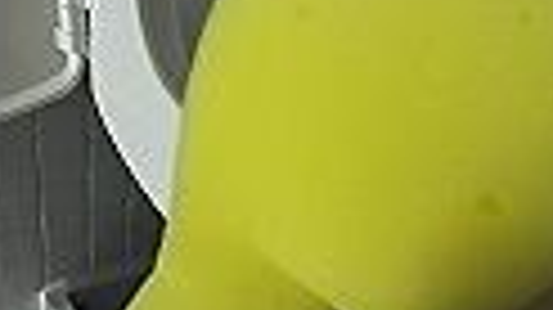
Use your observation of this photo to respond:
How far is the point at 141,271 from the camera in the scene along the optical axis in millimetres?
932

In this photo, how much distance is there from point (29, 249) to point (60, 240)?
5.2cm

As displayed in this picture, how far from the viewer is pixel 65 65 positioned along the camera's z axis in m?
0.361

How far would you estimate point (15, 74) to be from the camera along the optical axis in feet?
1.154

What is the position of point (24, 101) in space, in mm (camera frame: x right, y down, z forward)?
(-215, -47, 350)

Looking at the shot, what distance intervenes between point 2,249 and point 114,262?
0.234 m

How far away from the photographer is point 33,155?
68.0 centimetres

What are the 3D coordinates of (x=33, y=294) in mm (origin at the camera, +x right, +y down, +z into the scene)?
(-477, 275, 816)

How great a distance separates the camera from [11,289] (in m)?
0.780

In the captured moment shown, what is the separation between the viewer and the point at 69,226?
2.600 ft

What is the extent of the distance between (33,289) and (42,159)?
293 mm

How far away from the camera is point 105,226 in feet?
2.790

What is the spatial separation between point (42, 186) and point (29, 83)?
42.8 centimetres

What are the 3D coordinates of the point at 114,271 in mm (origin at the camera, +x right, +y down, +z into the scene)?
(-356, 258, 902)

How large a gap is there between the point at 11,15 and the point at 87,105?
367mm

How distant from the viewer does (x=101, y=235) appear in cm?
85.3

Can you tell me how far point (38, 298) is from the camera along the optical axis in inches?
32.61

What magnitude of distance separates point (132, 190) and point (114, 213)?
5.9 cm
